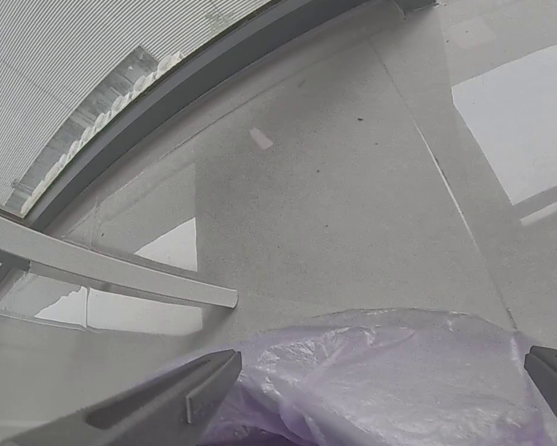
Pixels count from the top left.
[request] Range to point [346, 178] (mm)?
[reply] Around 399 millimetres.
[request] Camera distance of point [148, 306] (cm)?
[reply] Estimated at 56.2 centimetres.
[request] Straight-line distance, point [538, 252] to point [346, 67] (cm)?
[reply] 40.0 centimetres or so.
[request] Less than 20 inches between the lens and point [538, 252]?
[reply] Yep.
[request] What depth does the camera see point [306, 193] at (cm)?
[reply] Roughly 42.9 centimetres from the viewpoint.
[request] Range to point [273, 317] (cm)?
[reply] That's 40.1 centimetres.
